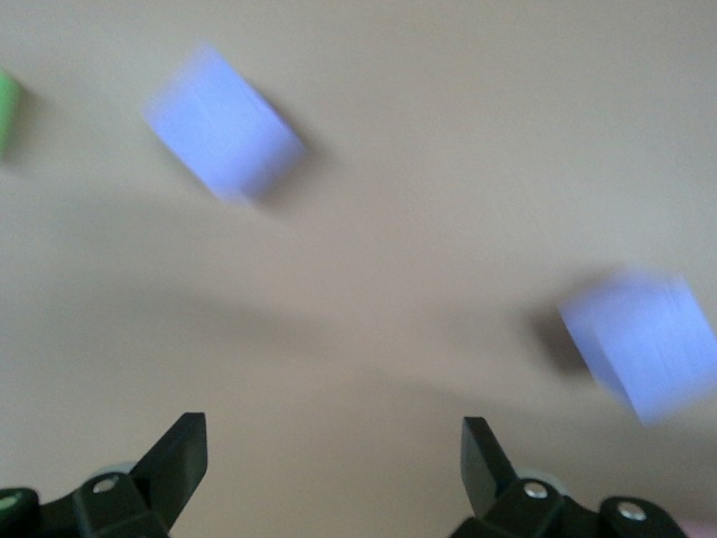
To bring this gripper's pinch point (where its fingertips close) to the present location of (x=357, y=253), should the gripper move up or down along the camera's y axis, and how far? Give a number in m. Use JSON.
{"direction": "up", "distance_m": 0.077}

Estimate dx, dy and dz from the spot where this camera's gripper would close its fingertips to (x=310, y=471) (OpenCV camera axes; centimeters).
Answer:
(-3.1, 9.6, 18.2)

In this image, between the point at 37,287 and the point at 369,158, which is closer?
the point at 369,158

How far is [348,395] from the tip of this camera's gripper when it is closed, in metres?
0.176

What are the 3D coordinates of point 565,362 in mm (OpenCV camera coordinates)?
(153, 67, 326)

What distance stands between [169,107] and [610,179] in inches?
11.71

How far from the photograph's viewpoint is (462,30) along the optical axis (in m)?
0.299

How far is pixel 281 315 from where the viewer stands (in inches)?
13.03

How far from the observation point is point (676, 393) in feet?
0.871

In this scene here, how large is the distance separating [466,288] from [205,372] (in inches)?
8.34

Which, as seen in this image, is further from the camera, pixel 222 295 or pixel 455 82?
pixel 222 295

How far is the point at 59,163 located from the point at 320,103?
0.664 feet

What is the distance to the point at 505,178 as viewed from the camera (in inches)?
12.23

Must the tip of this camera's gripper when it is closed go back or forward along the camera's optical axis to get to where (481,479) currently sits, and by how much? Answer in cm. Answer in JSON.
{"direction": "back", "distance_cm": 4.0}

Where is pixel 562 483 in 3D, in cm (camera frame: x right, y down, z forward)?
(15.8, 16.5, 33.8)

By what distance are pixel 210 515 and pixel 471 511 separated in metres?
0.213

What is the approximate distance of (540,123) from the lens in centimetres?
30.5

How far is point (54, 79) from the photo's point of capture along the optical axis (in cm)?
31.6

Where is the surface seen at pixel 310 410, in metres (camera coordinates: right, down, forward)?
(-0.040, 0.107, 0.340)

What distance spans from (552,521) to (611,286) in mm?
269

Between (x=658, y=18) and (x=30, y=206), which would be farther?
(x=30, y=206)

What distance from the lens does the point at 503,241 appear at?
12.47 inches

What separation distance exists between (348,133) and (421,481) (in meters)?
0.273

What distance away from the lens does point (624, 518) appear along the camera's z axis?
9.3 cm

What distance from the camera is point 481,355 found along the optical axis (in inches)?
12.93
